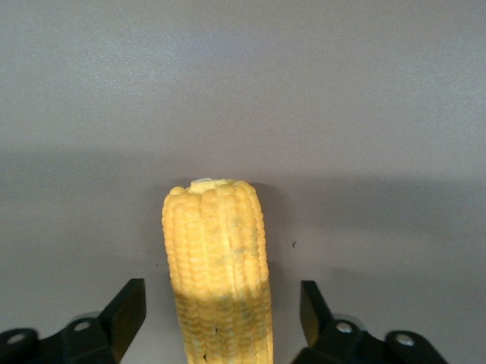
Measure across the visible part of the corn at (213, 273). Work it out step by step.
Real size ≈ 4.8 cm
Endpoints: (171, 278), (267, 268)
Apparent size = √((267 − 171)² + (278 − 268)²) = 97 px
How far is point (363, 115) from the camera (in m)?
0.159
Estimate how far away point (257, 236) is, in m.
0.142
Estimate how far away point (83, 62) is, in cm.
16.4
